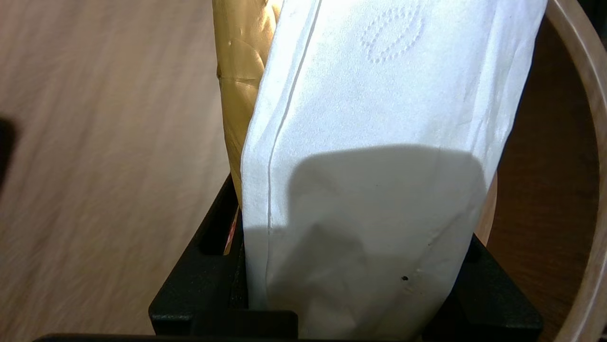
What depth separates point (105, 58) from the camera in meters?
0.209

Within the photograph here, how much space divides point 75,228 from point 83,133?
64mm

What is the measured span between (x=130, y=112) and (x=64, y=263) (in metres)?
0.109

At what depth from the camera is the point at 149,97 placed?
0.680 ft

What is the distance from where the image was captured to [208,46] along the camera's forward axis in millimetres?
203

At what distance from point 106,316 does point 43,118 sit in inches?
5.51

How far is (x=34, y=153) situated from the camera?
20.8 centimetres

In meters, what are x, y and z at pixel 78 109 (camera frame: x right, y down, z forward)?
(-0.154, -0.046, 0.209)

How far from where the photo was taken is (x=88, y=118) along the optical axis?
20.9 cm

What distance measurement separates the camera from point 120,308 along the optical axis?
0.196 m

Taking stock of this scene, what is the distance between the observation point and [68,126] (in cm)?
20.9

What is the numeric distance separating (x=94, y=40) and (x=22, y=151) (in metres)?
0.090

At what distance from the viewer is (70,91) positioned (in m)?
0.209

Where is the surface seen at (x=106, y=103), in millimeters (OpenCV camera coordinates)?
(-134, -49, 209)

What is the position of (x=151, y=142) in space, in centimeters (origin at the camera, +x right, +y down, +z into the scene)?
(-10.2, -2.2, 20.6)

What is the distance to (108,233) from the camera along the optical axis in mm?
202

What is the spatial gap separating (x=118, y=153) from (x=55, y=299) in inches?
4.07

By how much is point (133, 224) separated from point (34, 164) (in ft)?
0.269
